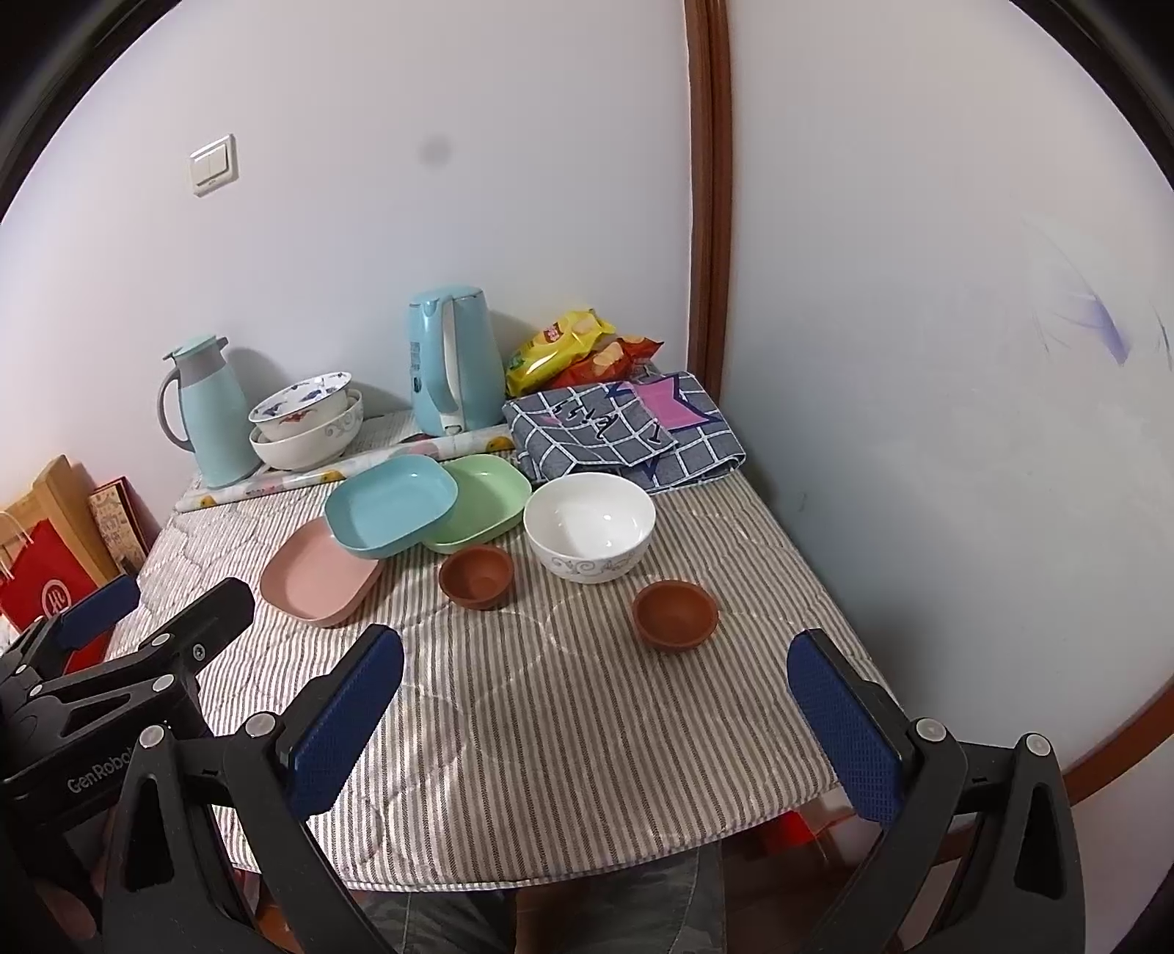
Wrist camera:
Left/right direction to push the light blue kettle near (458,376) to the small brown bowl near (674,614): right.
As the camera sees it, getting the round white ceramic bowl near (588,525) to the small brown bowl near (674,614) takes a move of 7.5 cm to the right, 7.4 cm down and 7.9 cm back.
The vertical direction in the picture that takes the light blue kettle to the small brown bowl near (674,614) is down.
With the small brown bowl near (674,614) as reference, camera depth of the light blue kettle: farther.
